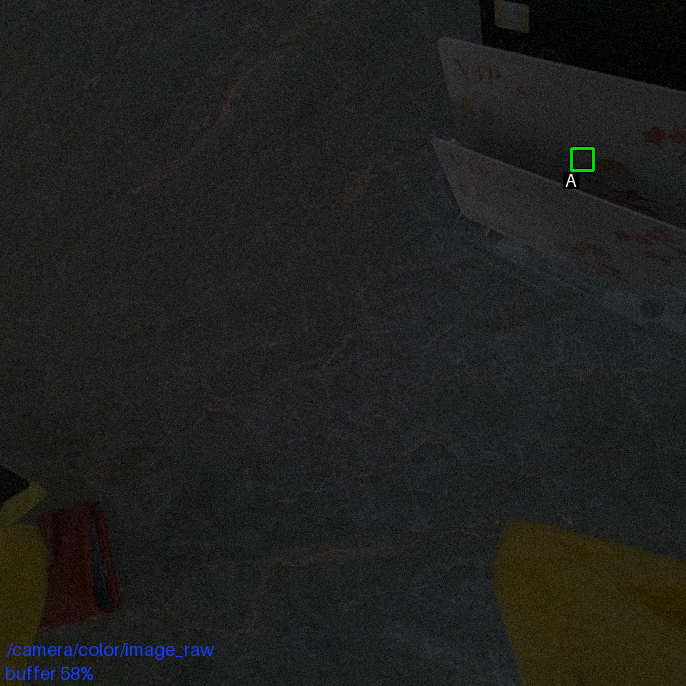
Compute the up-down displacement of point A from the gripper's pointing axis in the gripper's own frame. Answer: 4.8 centimetres up
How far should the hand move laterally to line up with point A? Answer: 9.5 centimetres right
